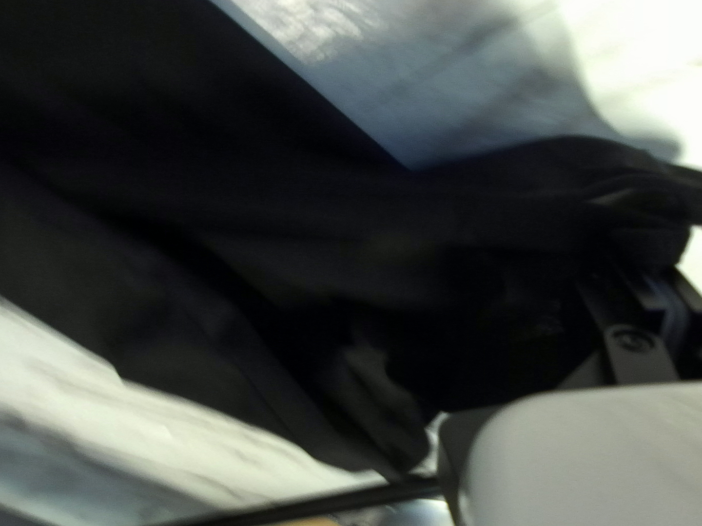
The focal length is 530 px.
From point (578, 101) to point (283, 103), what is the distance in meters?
0.109

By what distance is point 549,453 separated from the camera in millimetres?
66

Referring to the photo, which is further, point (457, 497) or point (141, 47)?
point (141, 47)

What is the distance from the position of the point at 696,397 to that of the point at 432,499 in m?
0.444

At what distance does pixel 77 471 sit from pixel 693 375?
0.534 metres

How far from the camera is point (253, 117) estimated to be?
0.685 feet

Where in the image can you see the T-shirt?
[397,224]

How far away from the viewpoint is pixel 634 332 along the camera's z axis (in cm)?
10.7

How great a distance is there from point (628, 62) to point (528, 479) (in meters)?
0.165

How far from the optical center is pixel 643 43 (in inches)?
6.69

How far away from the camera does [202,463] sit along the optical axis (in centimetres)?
46.4

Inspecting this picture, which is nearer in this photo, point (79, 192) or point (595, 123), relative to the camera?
point (595, 123)

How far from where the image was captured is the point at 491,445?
70 millimetres

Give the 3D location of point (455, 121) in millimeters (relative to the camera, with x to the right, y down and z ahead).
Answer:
(40, -54, 201)

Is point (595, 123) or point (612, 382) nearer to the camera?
point (612, 382)

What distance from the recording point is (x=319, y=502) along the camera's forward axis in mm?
489

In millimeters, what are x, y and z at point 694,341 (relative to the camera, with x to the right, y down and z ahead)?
(76, 17, 110)

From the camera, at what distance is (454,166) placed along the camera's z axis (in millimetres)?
212
